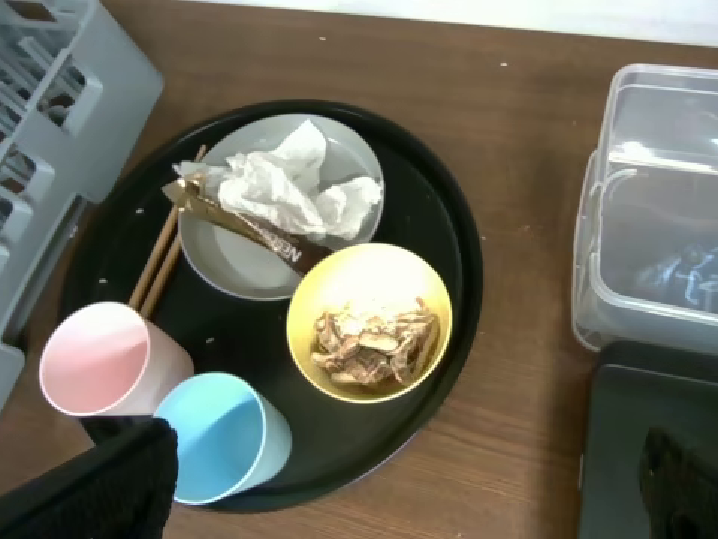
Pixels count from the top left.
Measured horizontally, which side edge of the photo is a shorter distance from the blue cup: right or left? Left
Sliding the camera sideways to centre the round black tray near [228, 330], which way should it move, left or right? Left
